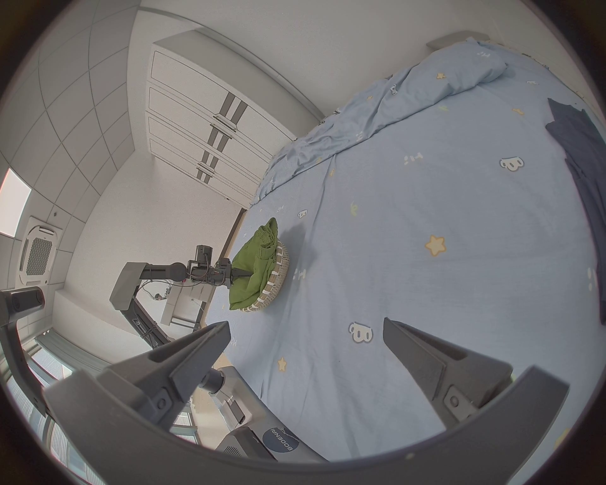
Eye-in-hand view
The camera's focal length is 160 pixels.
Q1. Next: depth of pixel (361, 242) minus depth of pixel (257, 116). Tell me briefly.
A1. -70.1 cm.

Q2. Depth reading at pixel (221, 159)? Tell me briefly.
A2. Maybe 158.6 cm.

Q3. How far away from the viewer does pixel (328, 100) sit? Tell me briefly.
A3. I'd estimate 122.0 cm.

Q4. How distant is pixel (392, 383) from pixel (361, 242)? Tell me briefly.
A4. roughly 27.4 cm

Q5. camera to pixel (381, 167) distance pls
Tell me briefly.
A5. 40.2 cm from the camera.

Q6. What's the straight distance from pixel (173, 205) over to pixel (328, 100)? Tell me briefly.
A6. Estimated: 311.7 cm.

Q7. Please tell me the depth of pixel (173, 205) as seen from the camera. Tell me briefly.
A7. 260.6 cm, roughly.

